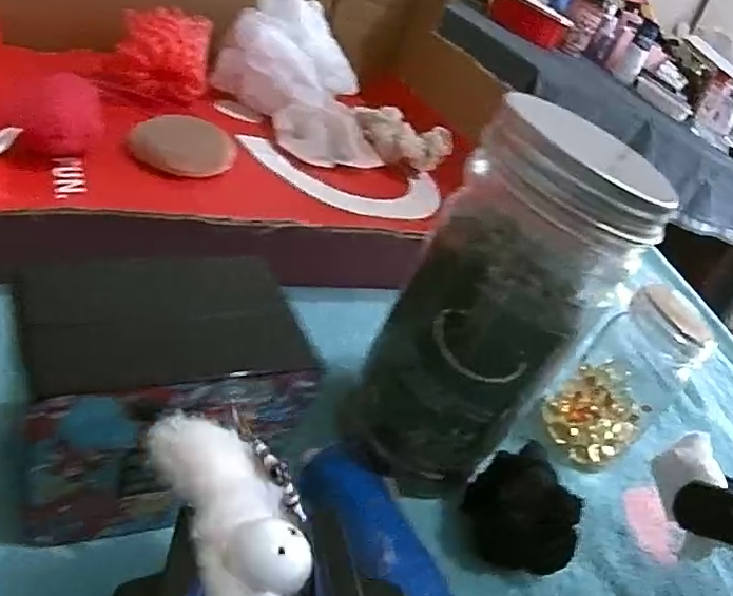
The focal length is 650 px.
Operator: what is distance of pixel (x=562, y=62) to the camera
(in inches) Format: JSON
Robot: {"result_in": 42.3}
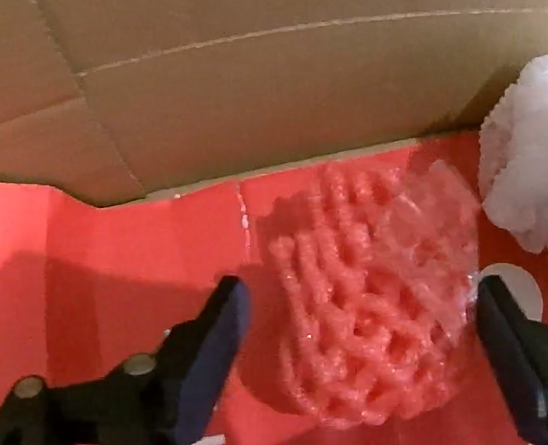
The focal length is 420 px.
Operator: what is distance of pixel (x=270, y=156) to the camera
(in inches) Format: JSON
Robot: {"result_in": 7.5}
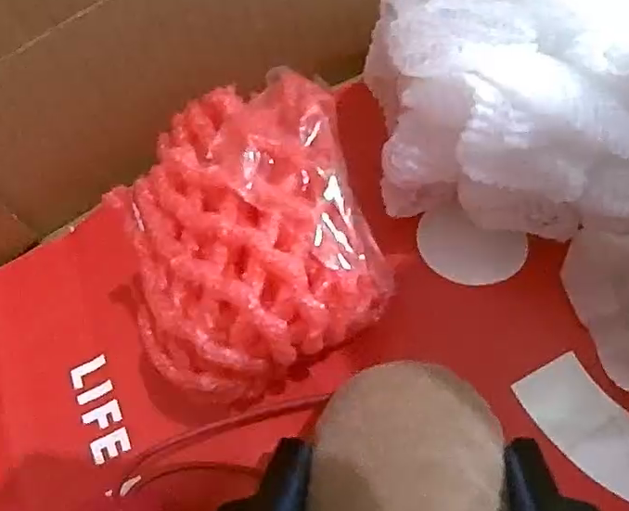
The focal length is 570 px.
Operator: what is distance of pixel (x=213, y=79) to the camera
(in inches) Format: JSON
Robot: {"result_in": 6.8}
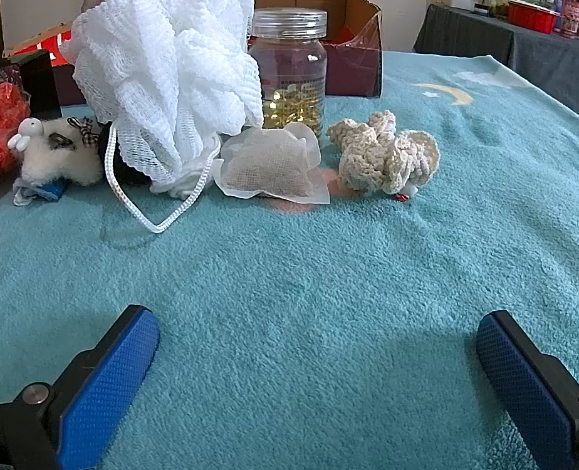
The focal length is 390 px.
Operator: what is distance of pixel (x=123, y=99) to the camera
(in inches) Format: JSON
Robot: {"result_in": 5.2}
